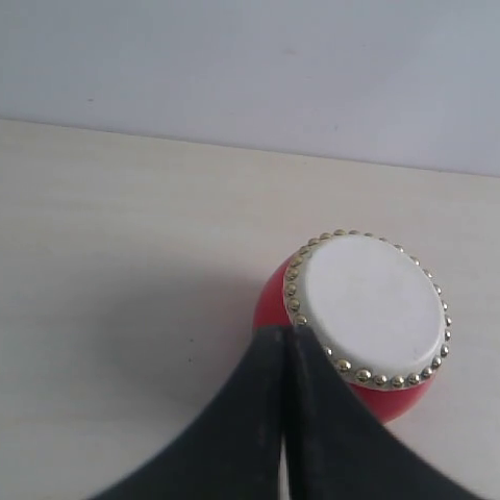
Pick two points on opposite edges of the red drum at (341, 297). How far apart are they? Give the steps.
Actual size ≈ 12.6 cm
Edge pixels: (288, 258), (438, 368)
Size in pixels = √((438 − 288)² + (368 − 258)²) = 186 px
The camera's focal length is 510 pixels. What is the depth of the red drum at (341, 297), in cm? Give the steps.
Distance from the camera = focal length × actual size / size in pixels = 510 × 12.6 / 186 = 34.5 cm
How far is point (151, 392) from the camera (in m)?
0.381
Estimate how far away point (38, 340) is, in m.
0.381
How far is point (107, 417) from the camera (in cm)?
36.2
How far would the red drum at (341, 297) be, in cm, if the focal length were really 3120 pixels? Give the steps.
Distance from the camera = focal length × actual size / size in pixels = 3120 × 12.6 / 186 = 211.4 cm
